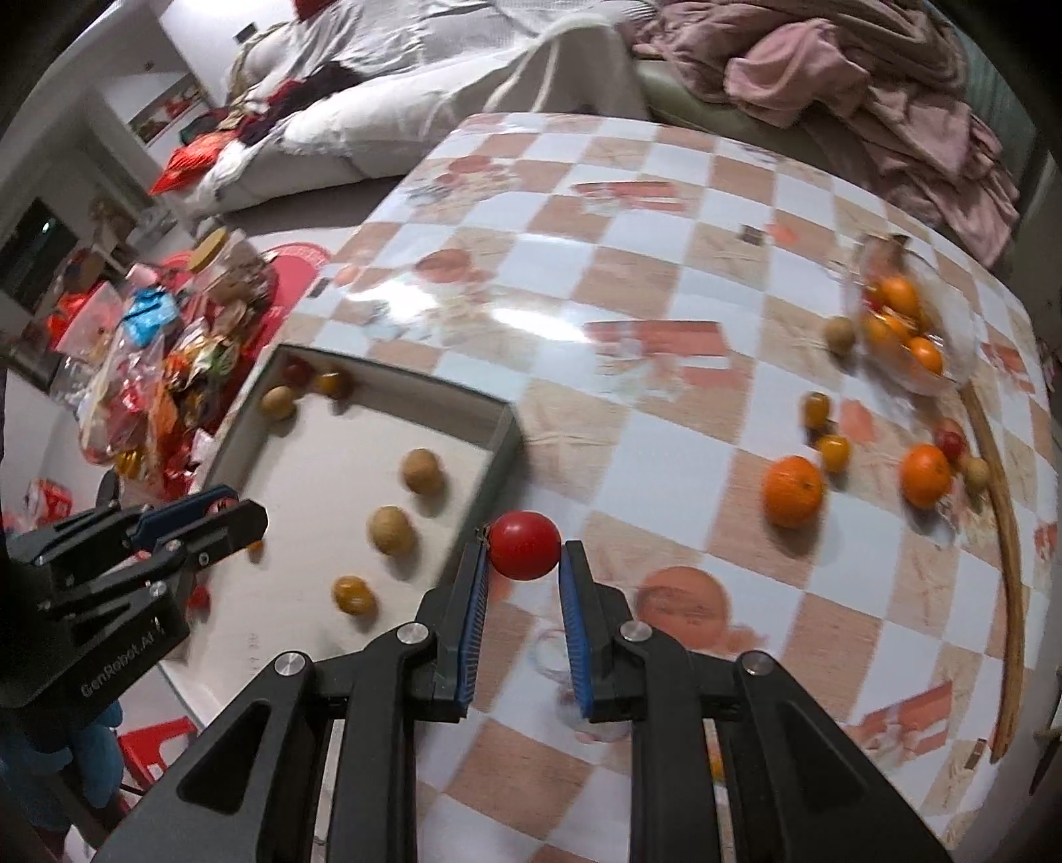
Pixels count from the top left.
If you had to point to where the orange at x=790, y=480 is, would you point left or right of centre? Right.
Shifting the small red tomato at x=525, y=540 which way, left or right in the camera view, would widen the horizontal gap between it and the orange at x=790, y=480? Left.
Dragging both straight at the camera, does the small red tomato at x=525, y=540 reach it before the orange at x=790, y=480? Yes.
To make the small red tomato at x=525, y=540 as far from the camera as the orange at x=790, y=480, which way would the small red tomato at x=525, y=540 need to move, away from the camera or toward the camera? Away from the camera.
